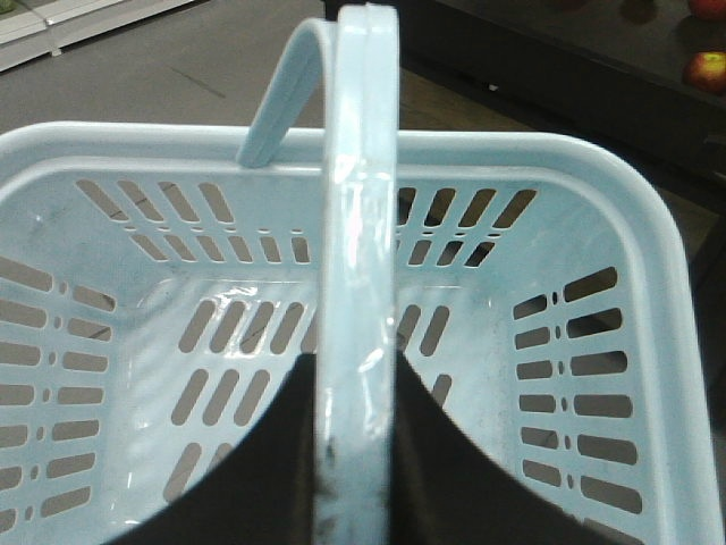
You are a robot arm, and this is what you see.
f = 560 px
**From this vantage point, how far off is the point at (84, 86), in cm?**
around 236.0 centimetres

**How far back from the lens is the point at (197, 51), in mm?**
around 2555 millimetres

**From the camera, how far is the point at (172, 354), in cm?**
around 33.4 centimetres

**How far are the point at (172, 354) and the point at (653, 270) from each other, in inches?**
around 10.1 inches

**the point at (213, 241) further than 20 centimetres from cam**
yes

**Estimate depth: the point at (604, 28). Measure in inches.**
around 45.3 inches

